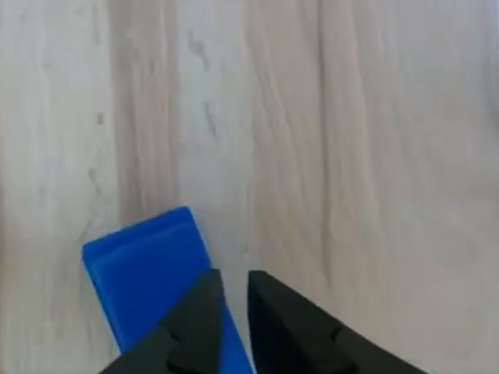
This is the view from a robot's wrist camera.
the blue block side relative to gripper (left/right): Left.
